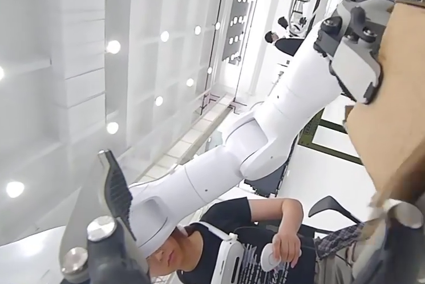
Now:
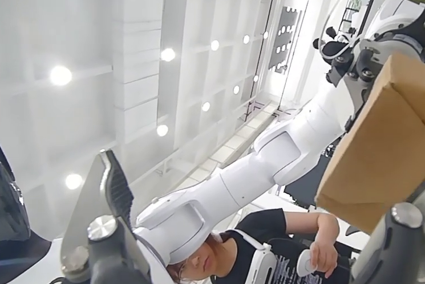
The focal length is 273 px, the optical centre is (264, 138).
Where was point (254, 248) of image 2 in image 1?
[220, 239]
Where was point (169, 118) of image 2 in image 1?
[119, 114]
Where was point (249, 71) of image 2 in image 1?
[202, 63]
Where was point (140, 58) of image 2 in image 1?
[81, 51]
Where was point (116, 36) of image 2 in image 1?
[53, 28]
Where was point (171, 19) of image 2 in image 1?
[115, 8]
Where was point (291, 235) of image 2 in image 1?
[256, 222]
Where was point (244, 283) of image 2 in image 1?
[212, 274]
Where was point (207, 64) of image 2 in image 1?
[158, 56]
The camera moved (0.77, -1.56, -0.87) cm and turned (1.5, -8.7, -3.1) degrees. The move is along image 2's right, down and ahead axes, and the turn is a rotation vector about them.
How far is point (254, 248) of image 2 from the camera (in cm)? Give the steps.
Match in image 1: (220, 239)
Lens distortion: small
Without the rotation = (220, 239) rotated by (-1.5, 8.7, 3.1) degrees = (256, 244)
Shift in y = 244 - 248 = -4 px, too small to triangulate
Estimated depth ~ 85.3 cm
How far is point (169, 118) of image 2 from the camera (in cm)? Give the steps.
Match in image 1: (119, 114)
Lens distortion: small
Without the rotation = (119, 114) rotated by (-1.5, 8.7, 3.1) degrees = (170, 116)
Shift in y = 116 - 118 = -2 px, too small to triangulate
Estimated depth ~ 529.7 cm
